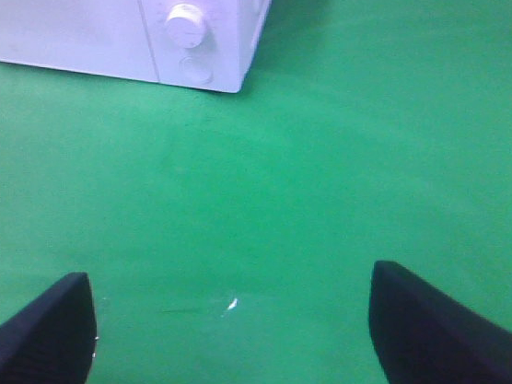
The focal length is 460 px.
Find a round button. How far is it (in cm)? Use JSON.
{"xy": [186, 28], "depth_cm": 41.6}
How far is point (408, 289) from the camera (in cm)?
10.5
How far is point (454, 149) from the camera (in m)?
0.468
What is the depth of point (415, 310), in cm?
10.2
